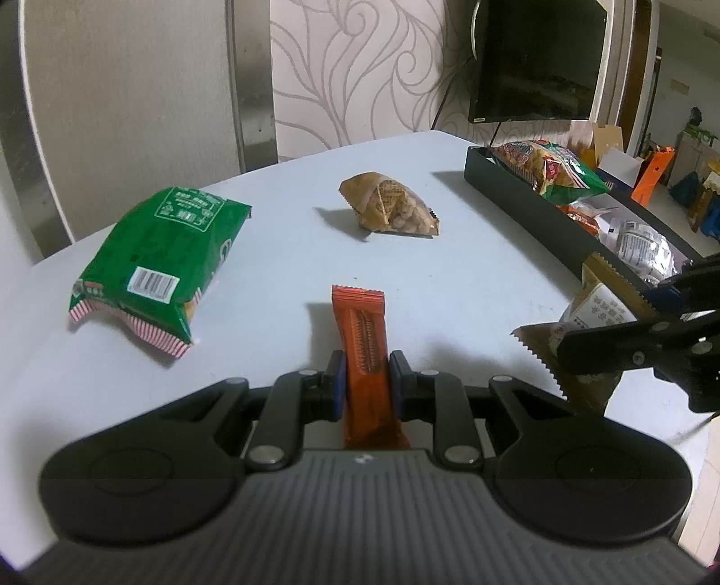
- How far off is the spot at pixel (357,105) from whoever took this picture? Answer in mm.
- ~562 millimeters
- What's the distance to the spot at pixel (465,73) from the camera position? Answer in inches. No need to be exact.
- ~26 inches
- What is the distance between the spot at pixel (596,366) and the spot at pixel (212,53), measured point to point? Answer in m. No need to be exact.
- ~0.48 meters
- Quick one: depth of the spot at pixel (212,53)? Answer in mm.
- ~321 millimeters
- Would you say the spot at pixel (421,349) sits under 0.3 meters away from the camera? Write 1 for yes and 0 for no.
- 1
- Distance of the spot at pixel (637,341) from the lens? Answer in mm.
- ~84 millimeters
